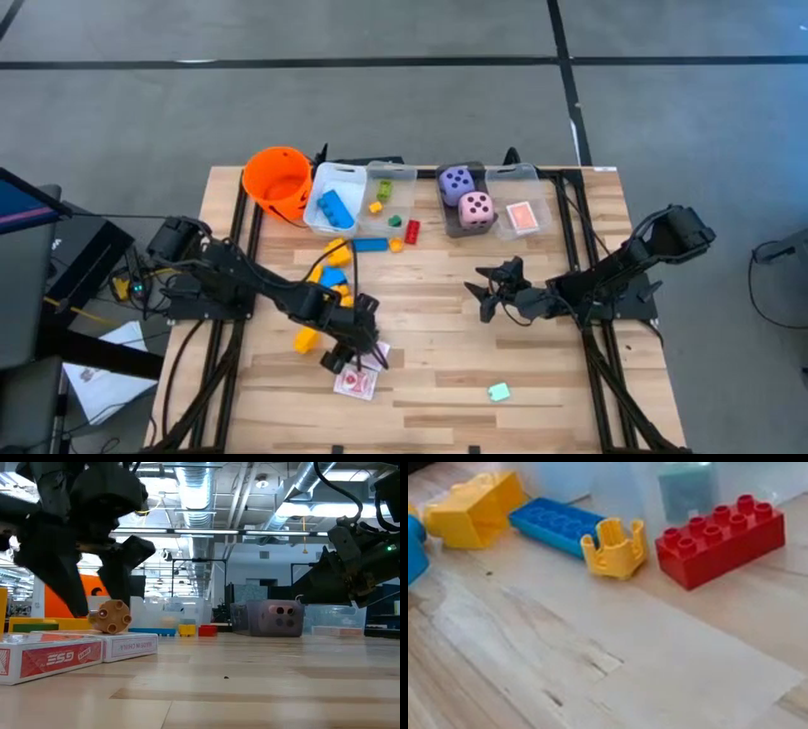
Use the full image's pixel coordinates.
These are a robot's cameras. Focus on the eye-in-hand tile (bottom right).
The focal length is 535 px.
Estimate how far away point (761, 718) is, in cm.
21.1
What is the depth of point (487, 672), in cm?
27.9
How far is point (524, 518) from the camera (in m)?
0.385
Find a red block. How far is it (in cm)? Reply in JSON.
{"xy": [720, 538], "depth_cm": 28.0}
